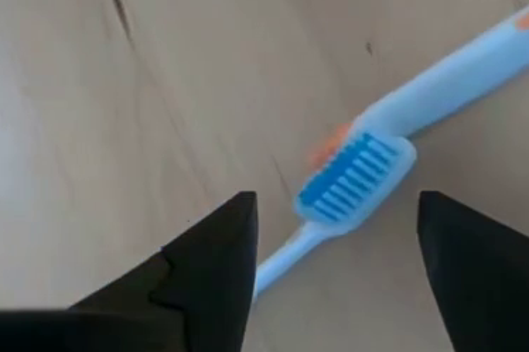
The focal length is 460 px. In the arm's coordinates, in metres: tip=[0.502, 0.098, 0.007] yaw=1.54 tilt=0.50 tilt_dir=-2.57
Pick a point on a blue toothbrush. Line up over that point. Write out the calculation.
Blue toothbrush: at (347, 183)
Going straight down, the gripper lands at: (346, 210)
Error right in the picture ≈ 0.001 m
Error up in the picture ≈ 0.006 m
Picture right, in the arm's axes = (cos(yaw), sin(yaw)) = (cos(1.54), sin(1.54)) = (0.031, 1.000)
Picture up, in the arm's axes = (-sin(yaw), cos(yaw)) = (-1.000, 0.031)
Move = error right * picture right + error up * picture up = 0.001 * (0.031, 1.000) + 0.006 * (-1.000, 0.031) = (-0.006, 0.001) m
Target = tip + move = (0.502, 0.098) + (-0.006, 0.001) = (0.496, 0.099) m
Length of the move = sqrt((-0.006)^2 + 0.001^2) = 0.006 m
Lined up before moving (within 0.02 m)? 0.006 < 0.02, so yes
